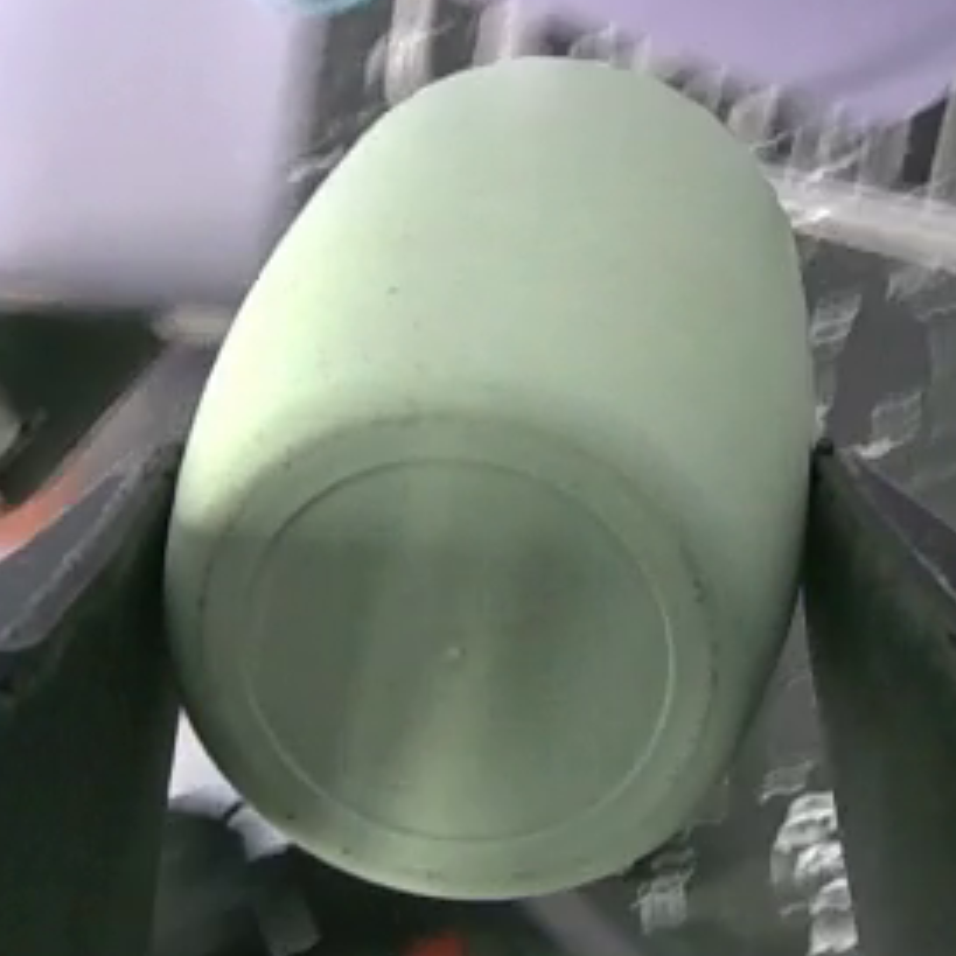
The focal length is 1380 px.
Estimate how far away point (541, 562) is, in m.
0.11
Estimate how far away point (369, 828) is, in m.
0.12
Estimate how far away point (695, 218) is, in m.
0.14
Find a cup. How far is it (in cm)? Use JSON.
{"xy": [492, 488], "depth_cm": 10.8}
